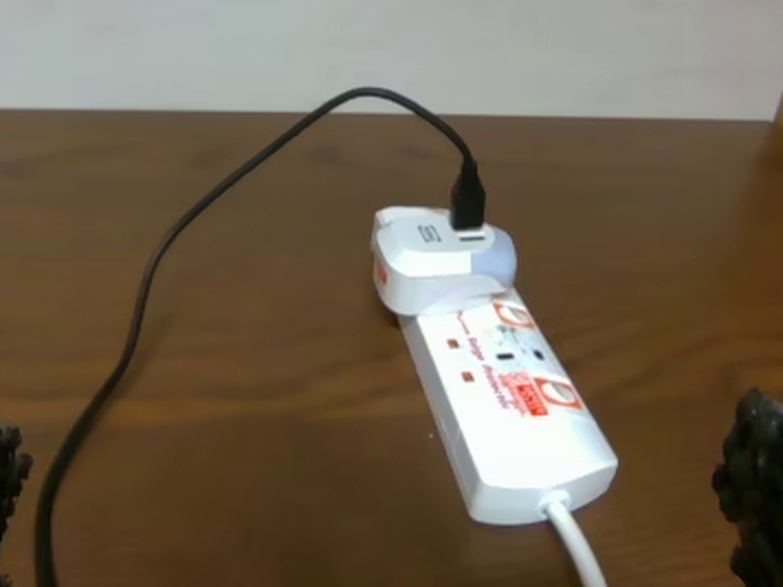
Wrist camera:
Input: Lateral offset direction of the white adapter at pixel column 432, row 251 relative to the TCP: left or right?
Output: From what I can see, right.
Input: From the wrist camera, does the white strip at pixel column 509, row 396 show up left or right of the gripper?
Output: That's right.
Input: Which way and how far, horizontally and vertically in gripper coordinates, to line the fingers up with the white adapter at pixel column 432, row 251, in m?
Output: Move 0.040 meters right and 0.091 meters down.
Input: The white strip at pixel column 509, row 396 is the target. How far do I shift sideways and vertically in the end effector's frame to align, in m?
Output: You'd move 0.069 meters right and 0.131 meters down.
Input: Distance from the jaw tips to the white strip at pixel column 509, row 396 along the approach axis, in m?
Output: Around 0.180 meters forward.
